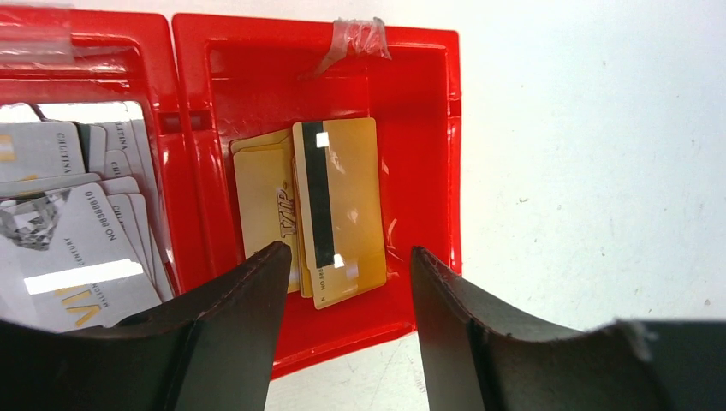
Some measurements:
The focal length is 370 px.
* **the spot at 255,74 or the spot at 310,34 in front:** The spot at 310,34
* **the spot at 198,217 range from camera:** 13.6 centimetres
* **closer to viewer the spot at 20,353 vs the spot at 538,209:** The spot at 20,353
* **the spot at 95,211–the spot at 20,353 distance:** 15.8 centimetres
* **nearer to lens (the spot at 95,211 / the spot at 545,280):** The spot at 95,211
